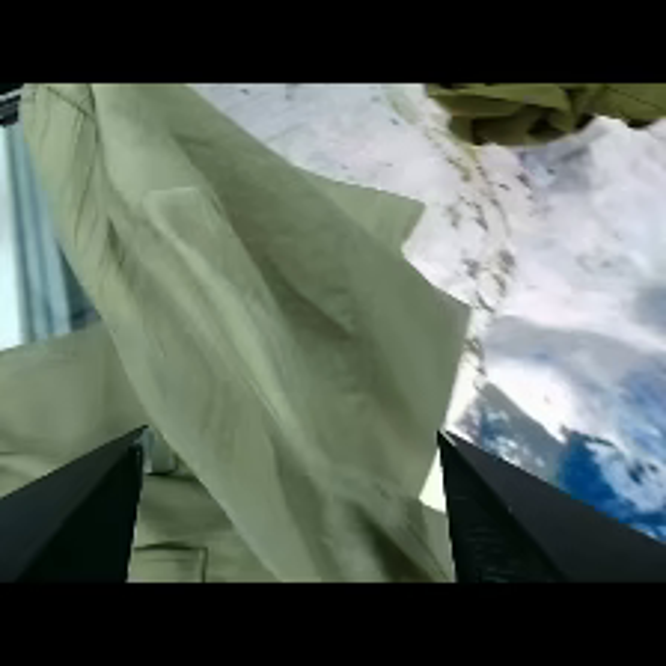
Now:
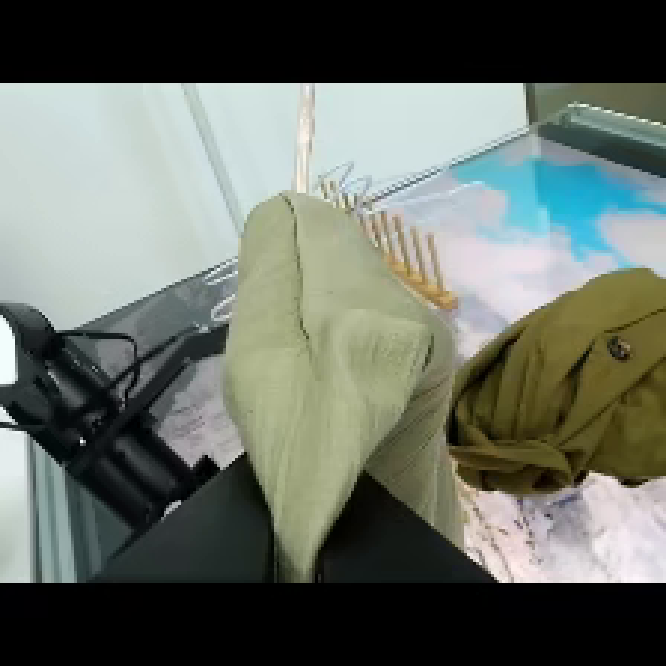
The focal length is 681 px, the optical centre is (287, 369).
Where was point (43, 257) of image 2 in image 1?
out of view
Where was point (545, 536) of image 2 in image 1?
[549, 190]
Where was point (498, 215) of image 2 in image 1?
out of view
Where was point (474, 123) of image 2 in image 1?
out of view
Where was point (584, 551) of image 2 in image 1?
[588, 203]
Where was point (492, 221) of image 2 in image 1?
out of view
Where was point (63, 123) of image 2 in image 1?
out of view
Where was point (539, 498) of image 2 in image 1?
[551, 151]
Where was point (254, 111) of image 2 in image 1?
out of view
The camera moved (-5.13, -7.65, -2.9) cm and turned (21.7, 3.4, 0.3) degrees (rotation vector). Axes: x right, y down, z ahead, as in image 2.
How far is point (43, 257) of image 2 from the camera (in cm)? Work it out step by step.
In image 1: out of view, so can't triangulate
Depth by eye ≈ 115.1 cm
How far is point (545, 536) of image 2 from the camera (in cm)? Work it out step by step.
In image 1: (549, 190)
Lens distortion: small
Corrected for the turn = (549, 190) rotated by (-21.7, -3.4, -0.3) degrees = (497, 452)
Shift in y = 452 - 536 = -84 px
Pixels from centre = 452 - 369 = 83 px
Depth = (focal length * move down - pixels from centre * move ahead) / shift = (681 * (-7.65) - 83 * (-2.9)) / (-84) = (-5209.65 - (-240.7)) / (-84) = -4968.95 / (-84) = 59.2 cm
